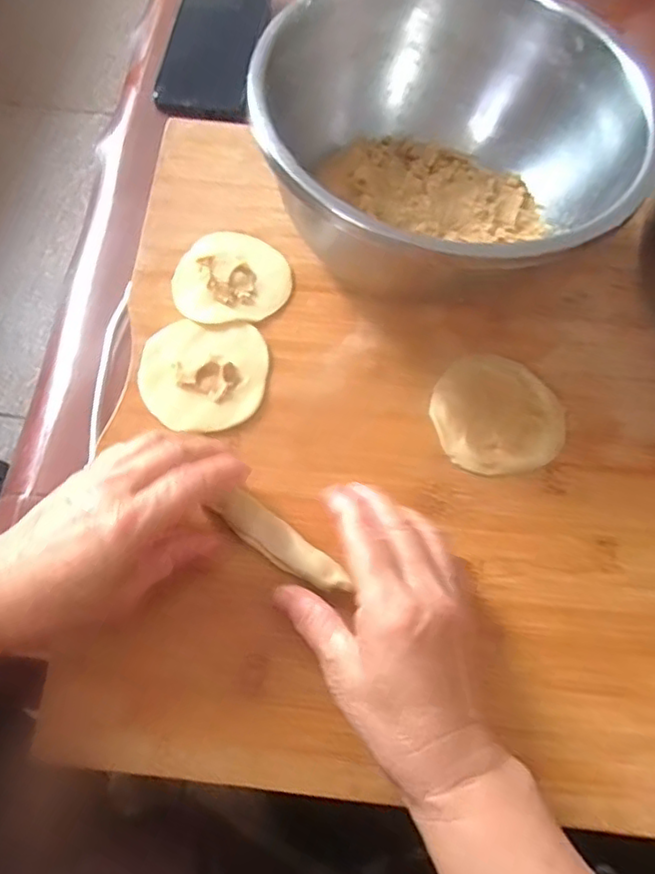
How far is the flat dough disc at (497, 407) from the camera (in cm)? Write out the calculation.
Edge pixels: (428, 415), (564, 415)
Real span ≈ 8.4 cm
Span in the image = 564 - 428 = 136 px
Focal length ≈ 630 px
Distance from the camera = focal length × real span / span in the image = 630 × 8.4 / 136 = 38.9 cm
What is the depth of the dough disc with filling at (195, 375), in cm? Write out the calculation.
Edge pixels: (136, 375), (269, 375)
Real span ≈ 8.3 cm
Span in the image = 269 - 136 = 133 px
Distance from the camera = focal length × real span / span in the image = 630 × 8.3 / 133 = 39.3 cm
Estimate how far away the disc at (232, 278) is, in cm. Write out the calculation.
Edge pixels: (171, 280), (293, 280)
Real span ≈ 8.2 cm
Span in the image = 293 - 171 = 122 px
Distance from the camera = focal length × real span / span in the image = 630 × 8.2 / 122 = 42.3 cm
